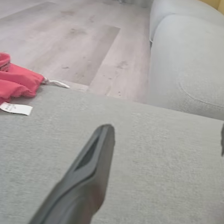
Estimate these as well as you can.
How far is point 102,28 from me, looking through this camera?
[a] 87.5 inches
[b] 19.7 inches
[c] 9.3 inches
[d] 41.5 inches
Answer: [a]
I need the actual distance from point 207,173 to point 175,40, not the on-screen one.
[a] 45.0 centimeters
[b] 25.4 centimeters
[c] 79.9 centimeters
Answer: [c]
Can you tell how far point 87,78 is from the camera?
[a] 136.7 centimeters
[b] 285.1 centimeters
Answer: [a]
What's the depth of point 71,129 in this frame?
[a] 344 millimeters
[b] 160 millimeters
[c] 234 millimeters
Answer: [a]
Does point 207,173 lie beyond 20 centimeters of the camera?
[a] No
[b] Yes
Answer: [b]
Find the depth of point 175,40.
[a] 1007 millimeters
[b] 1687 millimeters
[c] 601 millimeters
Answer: [a]
